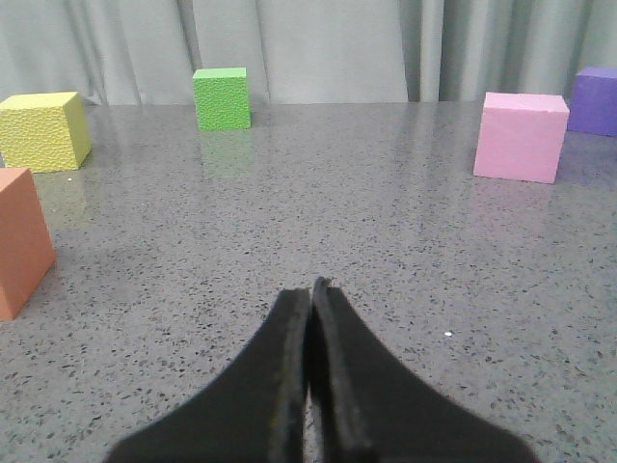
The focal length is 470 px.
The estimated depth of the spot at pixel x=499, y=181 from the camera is 16in.
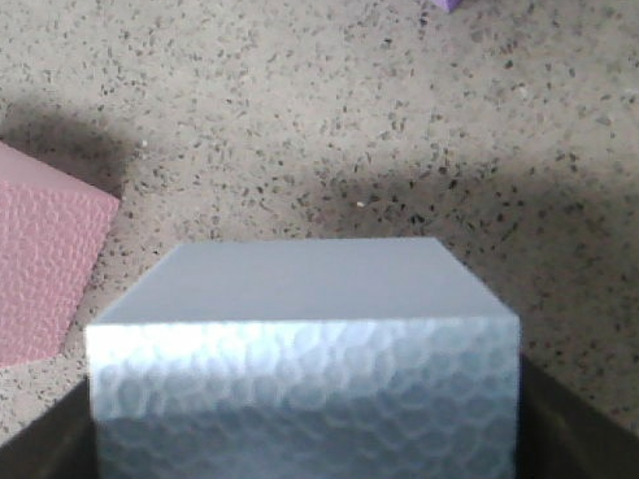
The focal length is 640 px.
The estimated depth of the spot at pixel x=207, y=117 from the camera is 8in.
